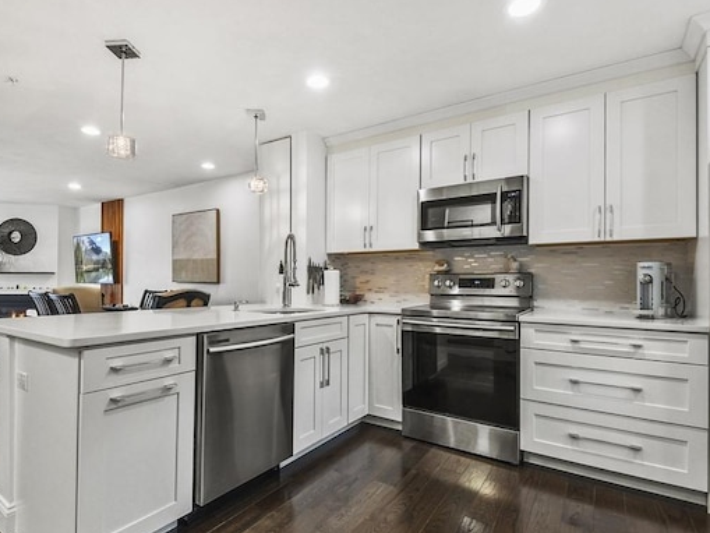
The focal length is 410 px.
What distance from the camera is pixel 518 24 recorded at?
2.25 m

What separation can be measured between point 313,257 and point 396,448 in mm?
1738

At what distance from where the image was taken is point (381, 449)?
278 cm

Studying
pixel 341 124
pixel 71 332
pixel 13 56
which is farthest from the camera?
pixel 341 124

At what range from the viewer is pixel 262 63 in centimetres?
261

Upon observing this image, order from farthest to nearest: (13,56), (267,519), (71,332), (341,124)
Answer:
(341,124)
(13,56)
(267,519)
(71,332)

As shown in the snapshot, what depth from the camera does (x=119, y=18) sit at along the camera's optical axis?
212cm

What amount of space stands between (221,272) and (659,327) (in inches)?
187

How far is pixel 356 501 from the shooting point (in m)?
2.10

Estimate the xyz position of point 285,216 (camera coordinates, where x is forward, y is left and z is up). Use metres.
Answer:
(3.79, 0.65, 0.45)

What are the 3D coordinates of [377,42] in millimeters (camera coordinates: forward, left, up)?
(2397, -122, 1275)

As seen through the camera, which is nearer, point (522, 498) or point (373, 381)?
point (522, 498)

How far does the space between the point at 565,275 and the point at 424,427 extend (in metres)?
1.49

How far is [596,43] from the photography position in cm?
245

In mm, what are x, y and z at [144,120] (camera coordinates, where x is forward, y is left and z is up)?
(3513, 1824, 1254)

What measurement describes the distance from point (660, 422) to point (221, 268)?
4.83 m

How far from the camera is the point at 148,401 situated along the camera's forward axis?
164 centimetres

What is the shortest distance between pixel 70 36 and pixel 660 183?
11.5 feet

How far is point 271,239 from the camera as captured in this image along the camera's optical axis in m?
3.87

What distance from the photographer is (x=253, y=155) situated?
4.57m

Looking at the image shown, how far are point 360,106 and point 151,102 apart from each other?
1.62 meters

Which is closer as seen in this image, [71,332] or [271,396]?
[71,332]

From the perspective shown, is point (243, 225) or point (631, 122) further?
point (243, 225)
